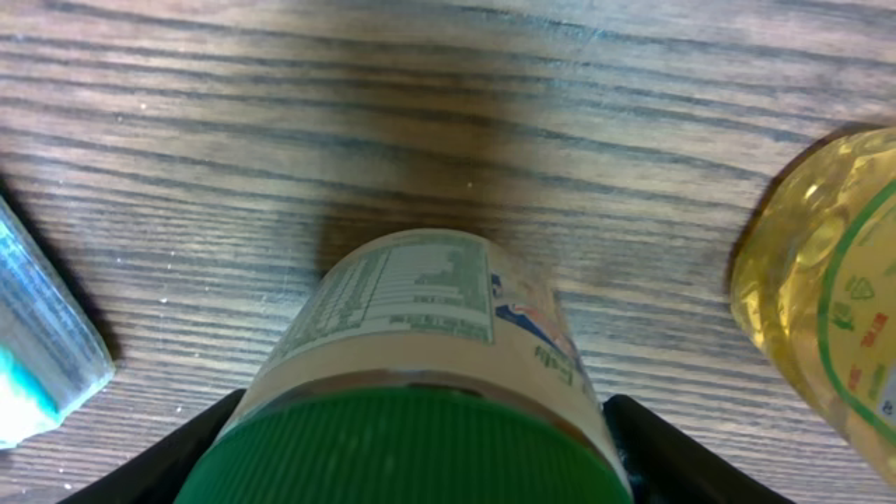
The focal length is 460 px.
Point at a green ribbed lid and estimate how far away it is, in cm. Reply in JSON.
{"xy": [368, 445], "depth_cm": 5.6}
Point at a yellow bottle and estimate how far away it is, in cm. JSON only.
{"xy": [814, 280], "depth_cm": 8.3}
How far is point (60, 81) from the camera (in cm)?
10.2
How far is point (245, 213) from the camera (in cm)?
11.2
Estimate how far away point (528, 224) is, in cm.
11.0
